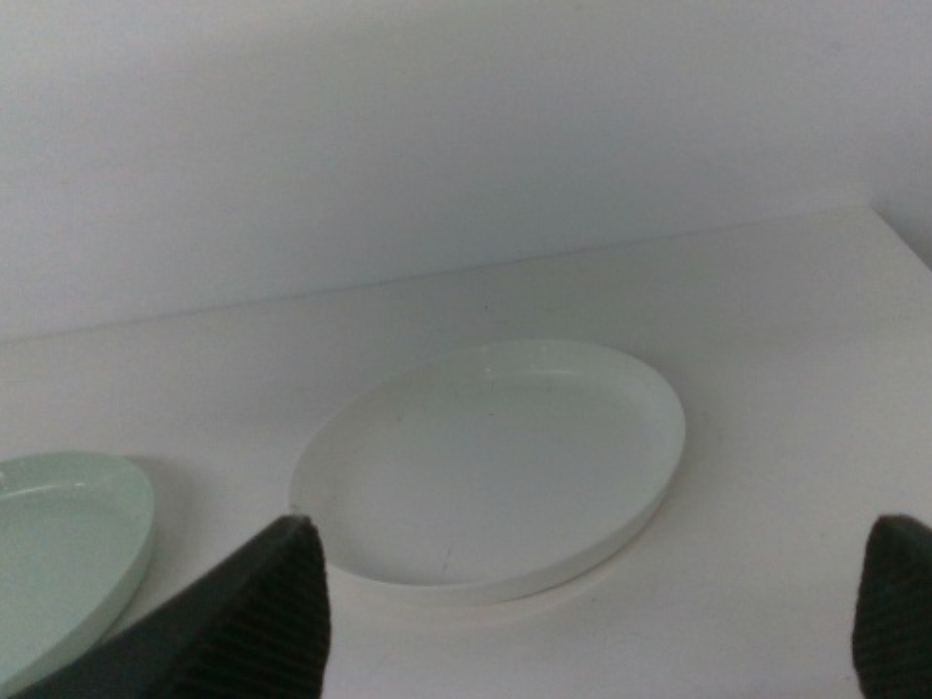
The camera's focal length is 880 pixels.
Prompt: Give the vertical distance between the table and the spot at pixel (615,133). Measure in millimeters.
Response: It's 81 millimeters up.

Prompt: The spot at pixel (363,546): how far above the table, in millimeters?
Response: It's 0 millimeters up.

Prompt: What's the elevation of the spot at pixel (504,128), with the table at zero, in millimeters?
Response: Its height is 97 millimeters.

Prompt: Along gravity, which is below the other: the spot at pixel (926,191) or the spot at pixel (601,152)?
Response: The spot at pixel (926,191) is lower.

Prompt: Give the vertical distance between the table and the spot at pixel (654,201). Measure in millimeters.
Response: It's 29 millimeters up.

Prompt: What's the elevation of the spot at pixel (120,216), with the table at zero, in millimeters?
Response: Its height is 82 millimeters.

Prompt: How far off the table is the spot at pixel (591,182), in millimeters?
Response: Its height is 51 millimeters.

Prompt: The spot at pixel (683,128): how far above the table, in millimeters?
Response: Its height is 77 millimeters.

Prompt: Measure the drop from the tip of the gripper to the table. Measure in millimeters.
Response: The tips are 156 millimeters up.

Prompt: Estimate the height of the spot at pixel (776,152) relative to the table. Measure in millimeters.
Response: Its height is 49 millimeters.

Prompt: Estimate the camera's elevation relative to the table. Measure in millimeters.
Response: The camera is at 241 millimeters.

